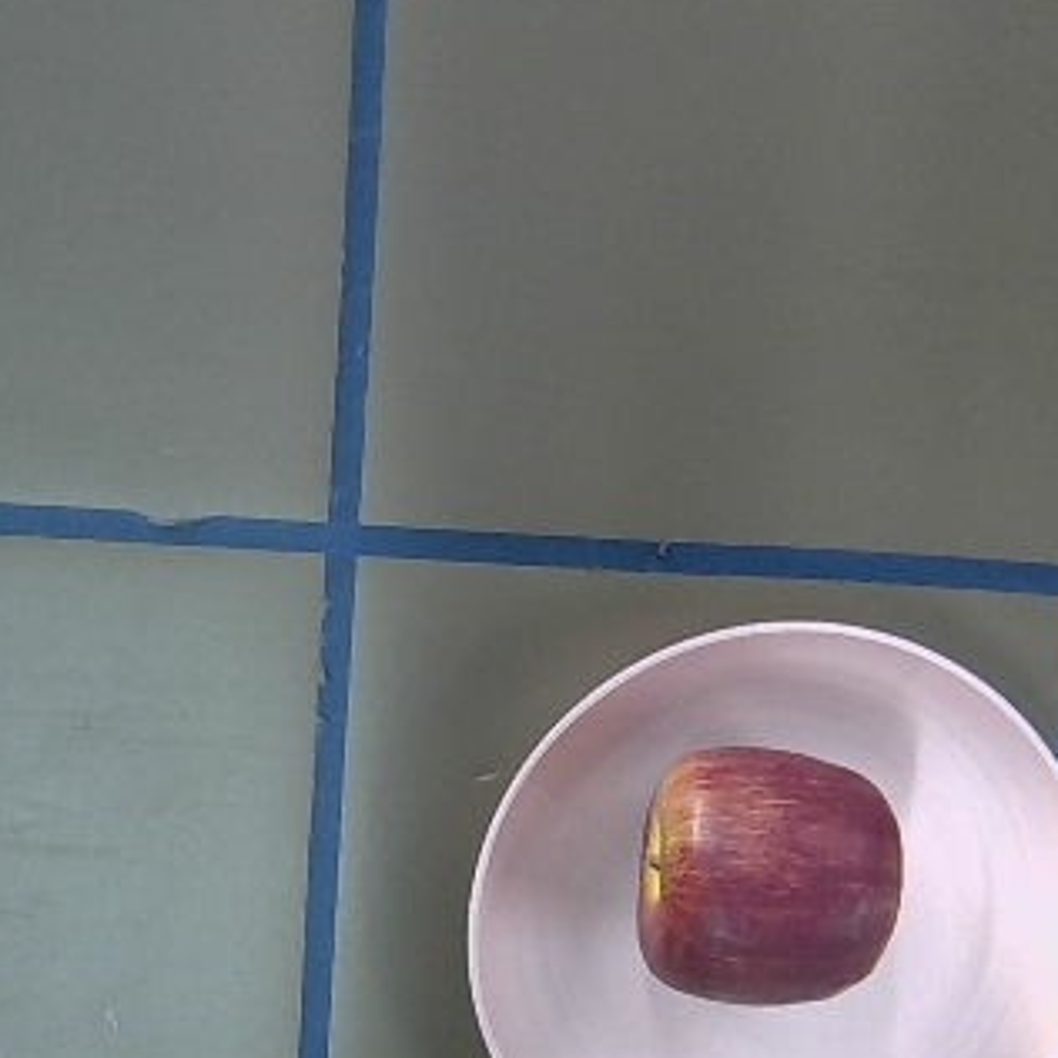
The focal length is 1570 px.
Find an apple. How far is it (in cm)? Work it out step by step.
Location: (771, 852)
Edges: (644, 866), (898, 887)
Size in pixels = sqrt((898 - 644)^2 + (887 - 866)^2) = 255 px
Real size: about 6.9 cm
Distance = focal length * real size / size in pixels = 1570 * 6.9 / 255 = 42.5 cm
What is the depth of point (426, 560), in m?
0.488
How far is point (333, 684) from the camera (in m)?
0.494
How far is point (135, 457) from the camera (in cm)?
48.1
